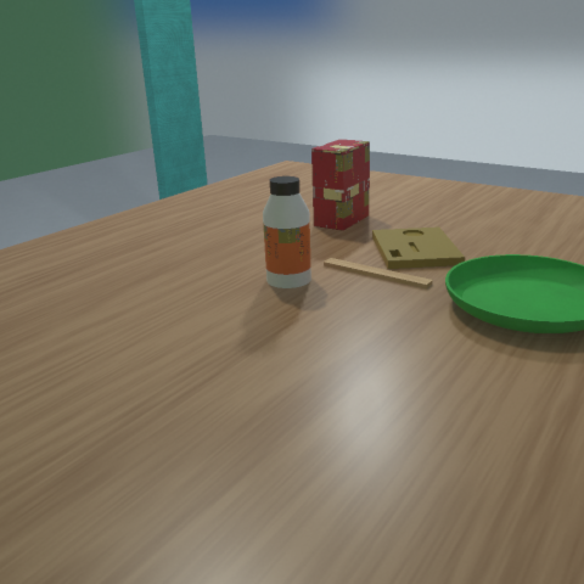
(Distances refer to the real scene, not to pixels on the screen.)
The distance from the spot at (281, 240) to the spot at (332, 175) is 202 mm.
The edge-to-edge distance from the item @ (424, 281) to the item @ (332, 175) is 113 mm.
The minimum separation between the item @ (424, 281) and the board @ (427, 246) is 13 mm.
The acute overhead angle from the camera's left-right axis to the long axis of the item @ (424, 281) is 37 degrees.
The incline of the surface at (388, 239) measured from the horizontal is 0 degrees.
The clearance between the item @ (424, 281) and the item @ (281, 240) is 29 mm.
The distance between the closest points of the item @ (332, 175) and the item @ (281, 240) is 151 mm.
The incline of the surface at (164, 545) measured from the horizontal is 0 degrees.
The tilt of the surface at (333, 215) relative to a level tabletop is 90 degrees.
